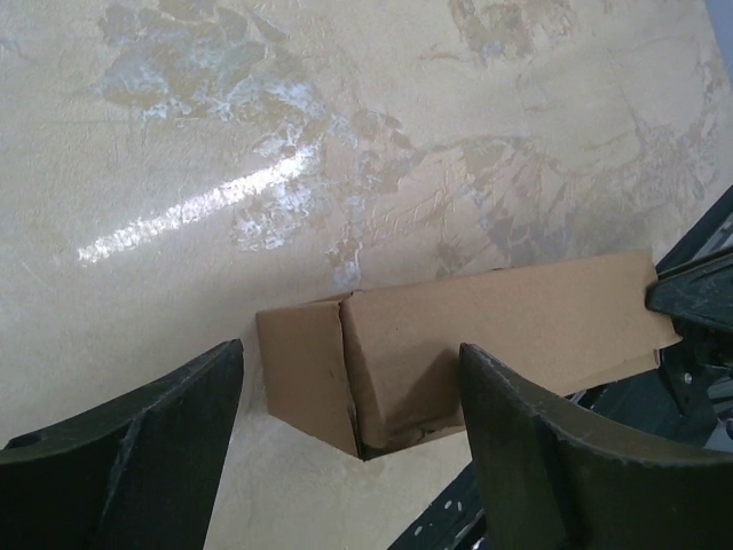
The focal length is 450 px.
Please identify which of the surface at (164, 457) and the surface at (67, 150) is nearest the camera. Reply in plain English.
Looking at the surface at (164, 457) and the surface at (67, 150), what sits nearer the lens is the surface at (164, 457).
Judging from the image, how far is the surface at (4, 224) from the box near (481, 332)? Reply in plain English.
Taking depth into account, the surface at (4, 224) and the box near (481, 332) are 19 cm apart.
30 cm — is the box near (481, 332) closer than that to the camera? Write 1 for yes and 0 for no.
1
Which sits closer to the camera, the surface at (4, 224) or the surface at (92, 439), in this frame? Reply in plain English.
Of the surface at (4, 224) and the surface at (92, 439), the camera is closer to the surface at (92, 439).
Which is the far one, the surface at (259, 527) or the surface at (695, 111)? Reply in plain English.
Between the surface at (259, 527) and the surface at (695, 111), the more distant from the lens is the surface at (695, 111).
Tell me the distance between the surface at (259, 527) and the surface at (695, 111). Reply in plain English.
distance from the surface at (259, 527) to the surface at (695, 111) is roughly 56 cm
